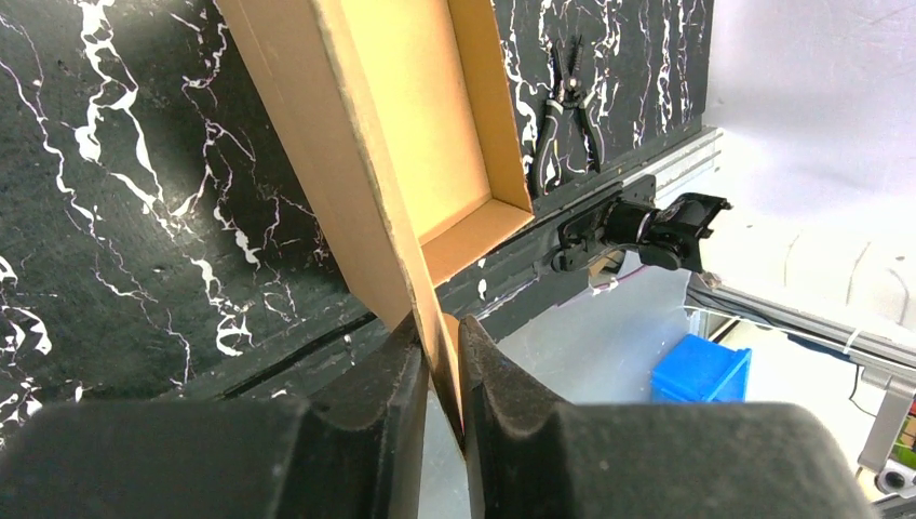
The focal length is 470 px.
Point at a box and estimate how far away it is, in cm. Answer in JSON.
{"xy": [701, 373], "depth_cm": 84.7}
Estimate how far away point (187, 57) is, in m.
0.300
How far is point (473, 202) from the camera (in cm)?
47.7
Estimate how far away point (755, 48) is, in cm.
65.3
